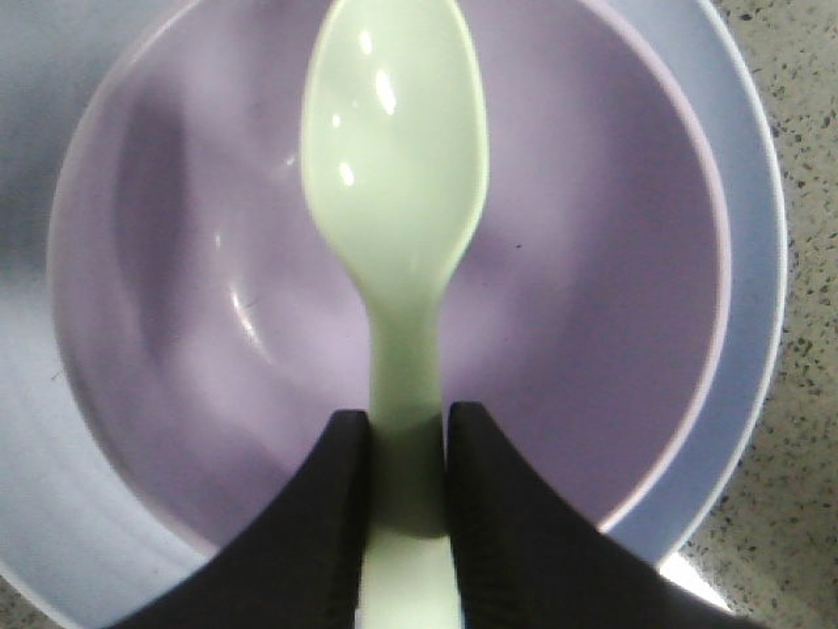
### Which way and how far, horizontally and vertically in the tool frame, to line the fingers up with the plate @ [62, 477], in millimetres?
left 87 and down 35

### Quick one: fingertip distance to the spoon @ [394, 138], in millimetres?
57

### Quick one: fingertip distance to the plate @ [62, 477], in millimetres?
101

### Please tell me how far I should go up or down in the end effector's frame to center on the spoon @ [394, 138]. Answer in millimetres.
up 54

